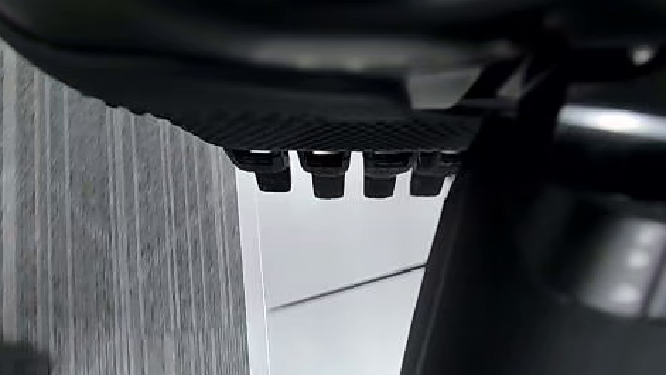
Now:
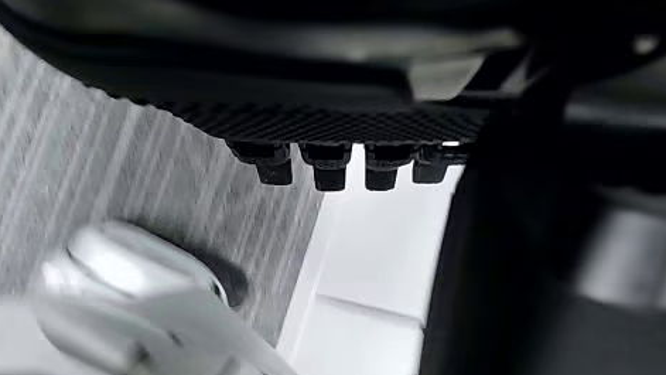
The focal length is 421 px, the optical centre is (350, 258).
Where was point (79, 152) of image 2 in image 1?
out of view
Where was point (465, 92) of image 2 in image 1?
on the gripper
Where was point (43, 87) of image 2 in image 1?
out of view
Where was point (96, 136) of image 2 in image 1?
out of view
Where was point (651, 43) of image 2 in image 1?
on the gripper
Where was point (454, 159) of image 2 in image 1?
on the gripper
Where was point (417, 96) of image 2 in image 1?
on the gripper
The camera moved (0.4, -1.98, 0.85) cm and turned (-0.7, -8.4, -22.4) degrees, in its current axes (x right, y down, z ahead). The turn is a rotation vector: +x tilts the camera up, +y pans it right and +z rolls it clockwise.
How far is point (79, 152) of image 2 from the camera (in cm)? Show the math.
Match in image 1: out of view, so can't triangulate
Estimated depth ≈ 52.3 cm
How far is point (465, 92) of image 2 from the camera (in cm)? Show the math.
Match in image 1: it moves with the camera, so can't triangulate
Estimated depth ≈ 5.2 cm
